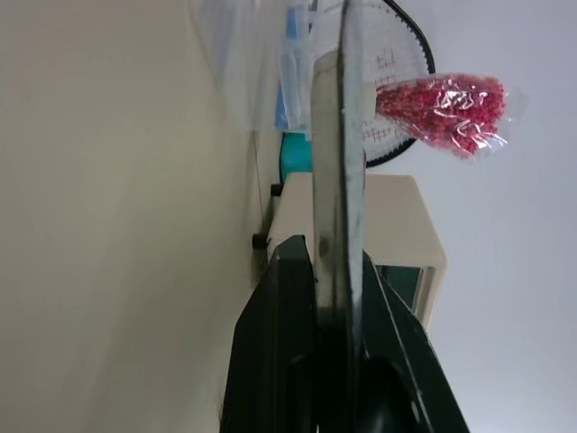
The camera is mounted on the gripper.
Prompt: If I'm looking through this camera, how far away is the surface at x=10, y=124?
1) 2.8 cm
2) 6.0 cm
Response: 2) 6.0 cm

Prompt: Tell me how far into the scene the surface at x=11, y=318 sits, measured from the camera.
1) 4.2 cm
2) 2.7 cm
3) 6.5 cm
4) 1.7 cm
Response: 3) 6.5 cm

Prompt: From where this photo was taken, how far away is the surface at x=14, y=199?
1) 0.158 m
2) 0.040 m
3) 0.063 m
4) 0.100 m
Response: 3) 0.063 m

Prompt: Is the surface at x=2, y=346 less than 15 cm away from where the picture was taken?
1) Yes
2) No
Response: 1) Yes

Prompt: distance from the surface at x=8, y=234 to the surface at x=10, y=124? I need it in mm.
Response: 19 mm.

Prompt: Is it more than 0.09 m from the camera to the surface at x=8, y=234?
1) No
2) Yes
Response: 1) No

